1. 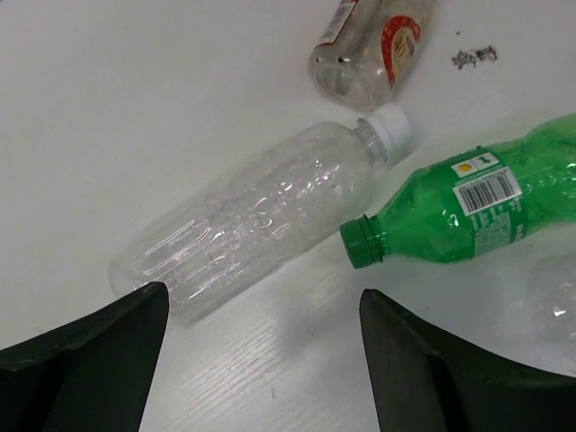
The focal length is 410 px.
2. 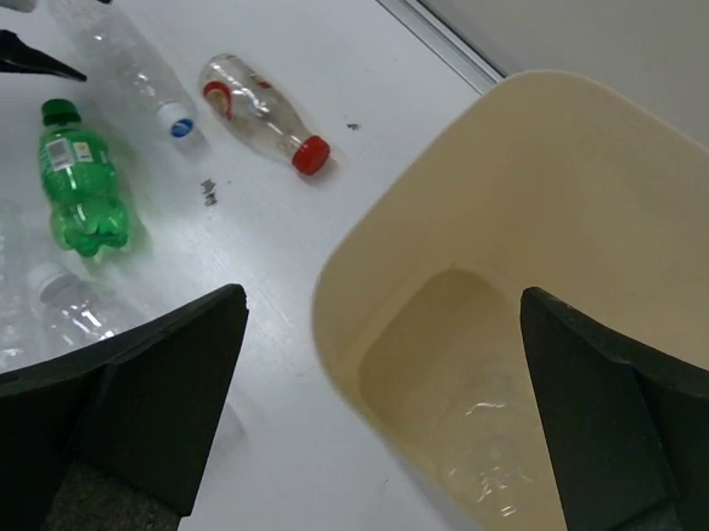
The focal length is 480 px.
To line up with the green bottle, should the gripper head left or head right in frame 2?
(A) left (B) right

(A)

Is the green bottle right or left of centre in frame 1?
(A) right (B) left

(A)

